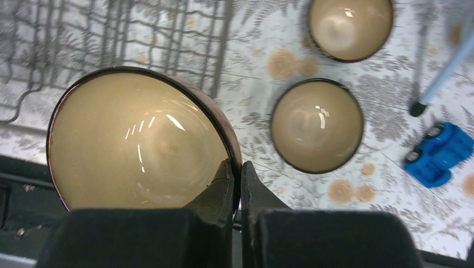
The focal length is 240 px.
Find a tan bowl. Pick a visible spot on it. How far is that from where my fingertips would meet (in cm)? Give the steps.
Where the fingertips would meet: at (237, 166), depth ≈ 14.9 cm
Tan bowl: at (316, 117), depth ≈ 36.1 cm
Ahead = object depth - fingertip depth = 36.1 - 14.9 = 21.2 cm
Right of the fingertips ≈ 11.6 cm
Down from the fingertips ≈ -4.7 cm
Straight-line distance = √(ahead² + right² + down²) = √(21.2² + 11.6² + (-4.7)²) = 24.6 cm
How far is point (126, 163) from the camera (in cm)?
19.2
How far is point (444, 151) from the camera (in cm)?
34.3
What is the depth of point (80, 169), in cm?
16.9
